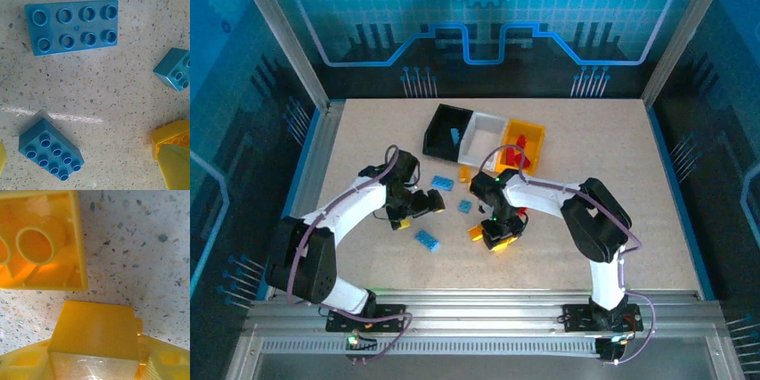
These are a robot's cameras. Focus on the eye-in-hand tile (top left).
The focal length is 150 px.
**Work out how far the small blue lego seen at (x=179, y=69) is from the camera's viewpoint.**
Roughly 14.8 cm

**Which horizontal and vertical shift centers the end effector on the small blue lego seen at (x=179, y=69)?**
Right: 9.5 cm and up: 2.7 cm

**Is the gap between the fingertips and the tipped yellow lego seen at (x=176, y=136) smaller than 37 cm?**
Yep

